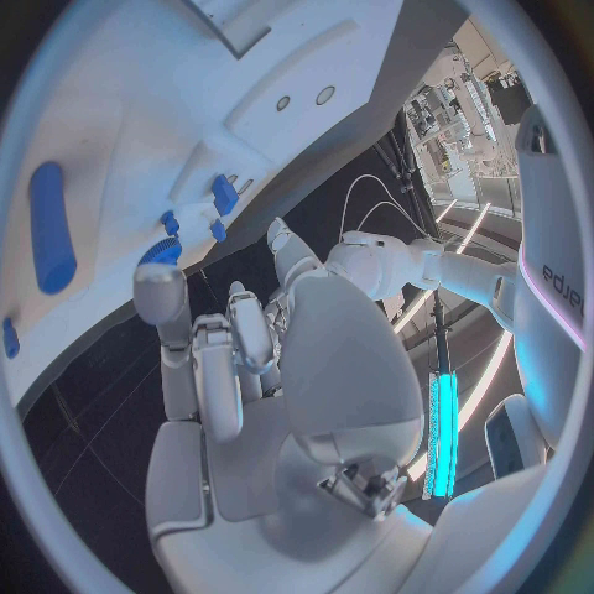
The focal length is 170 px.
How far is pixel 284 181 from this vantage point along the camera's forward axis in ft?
0.974

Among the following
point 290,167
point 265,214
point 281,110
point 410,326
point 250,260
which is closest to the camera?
point 281,110

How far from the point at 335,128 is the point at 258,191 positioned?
15.0 cm

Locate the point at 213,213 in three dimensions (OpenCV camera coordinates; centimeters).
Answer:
(-10.6, -9.1, 20.3)

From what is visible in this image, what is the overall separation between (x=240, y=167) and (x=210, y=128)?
6.4 cm

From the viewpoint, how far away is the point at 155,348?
563mm

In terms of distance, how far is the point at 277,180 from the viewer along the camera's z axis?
26.8cm

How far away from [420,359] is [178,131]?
3.606 m

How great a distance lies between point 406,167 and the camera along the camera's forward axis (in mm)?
483

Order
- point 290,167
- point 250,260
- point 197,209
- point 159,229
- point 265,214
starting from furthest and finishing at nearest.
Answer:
point 250,260
point 265,214
point 290,167
point 197,209
point 159,229

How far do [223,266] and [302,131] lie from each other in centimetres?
80.6

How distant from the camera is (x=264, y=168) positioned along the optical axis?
0.185 meters

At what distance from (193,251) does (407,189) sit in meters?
0.738

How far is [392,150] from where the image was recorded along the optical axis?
52.2 centimetres

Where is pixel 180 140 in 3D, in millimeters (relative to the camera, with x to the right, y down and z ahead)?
(-70, -79, 73)

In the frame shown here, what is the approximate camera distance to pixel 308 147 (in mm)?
218

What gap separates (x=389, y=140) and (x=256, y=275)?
33.08 inches

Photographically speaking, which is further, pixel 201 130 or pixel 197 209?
pixel 197 209

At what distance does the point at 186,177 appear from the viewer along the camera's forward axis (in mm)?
103

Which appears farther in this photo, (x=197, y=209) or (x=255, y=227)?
(x=255, y=227)

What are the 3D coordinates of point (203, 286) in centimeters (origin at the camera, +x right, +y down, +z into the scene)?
(-47.2, -4.5, 82.3)

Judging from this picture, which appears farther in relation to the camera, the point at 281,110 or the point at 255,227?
the point at 255,227

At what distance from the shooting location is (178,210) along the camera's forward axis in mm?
135
